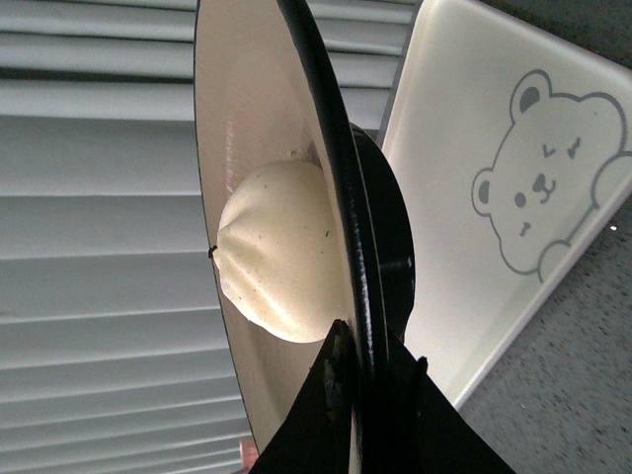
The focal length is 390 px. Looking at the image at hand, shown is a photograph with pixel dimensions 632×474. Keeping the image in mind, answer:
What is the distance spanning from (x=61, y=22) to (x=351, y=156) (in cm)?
36.1

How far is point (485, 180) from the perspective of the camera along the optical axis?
27.6 centimetres

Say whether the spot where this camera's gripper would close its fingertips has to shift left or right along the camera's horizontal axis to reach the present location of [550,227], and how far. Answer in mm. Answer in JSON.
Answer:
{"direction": "right", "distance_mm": 123}

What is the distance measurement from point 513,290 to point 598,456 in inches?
3.72

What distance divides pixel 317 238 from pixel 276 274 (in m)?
0.02

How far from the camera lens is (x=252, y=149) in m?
0.20

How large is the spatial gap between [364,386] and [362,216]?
0.03 m

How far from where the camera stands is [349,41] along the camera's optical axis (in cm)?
36.7

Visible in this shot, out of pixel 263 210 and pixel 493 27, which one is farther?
pixel 493 27

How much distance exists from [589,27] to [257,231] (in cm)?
20.4

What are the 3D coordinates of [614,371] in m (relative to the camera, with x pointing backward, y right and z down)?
(-0.190, 0.145, 0.063)

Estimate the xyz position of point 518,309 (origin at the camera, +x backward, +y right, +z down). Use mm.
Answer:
(-245, 127, 43)

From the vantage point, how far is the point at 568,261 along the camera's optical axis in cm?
20.3

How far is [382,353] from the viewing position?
0.237 ft

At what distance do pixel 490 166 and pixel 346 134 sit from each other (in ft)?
0.77

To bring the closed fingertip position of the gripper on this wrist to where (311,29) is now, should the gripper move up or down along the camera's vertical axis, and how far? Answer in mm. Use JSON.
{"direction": "up", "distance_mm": 61}

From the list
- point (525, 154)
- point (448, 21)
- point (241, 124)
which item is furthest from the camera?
point (448, 21)

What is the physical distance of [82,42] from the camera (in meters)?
0.33

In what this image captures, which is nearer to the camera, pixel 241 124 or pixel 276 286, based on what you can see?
pixel 276 286

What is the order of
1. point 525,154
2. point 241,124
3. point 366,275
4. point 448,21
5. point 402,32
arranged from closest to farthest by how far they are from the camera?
point 366,275, point 241,124, point 525,154, point 448,21, point 402,32

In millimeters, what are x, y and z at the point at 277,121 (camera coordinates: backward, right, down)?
(-159, -15, -48)

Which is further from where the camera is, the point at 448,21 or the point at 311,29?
the point at 448,21

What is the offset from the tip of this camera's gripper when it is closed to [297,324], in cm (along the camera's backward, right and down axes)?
(-2.1, -1.4, 0.3)

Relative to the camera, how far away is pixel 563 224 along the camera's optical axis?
0.21 meters

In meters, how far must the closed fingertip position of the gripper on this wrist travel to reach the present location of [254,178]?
0.06

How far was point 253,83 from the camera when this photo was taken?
0.16 m

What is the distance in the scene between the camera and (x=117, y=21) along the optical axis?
31.6 centimetres
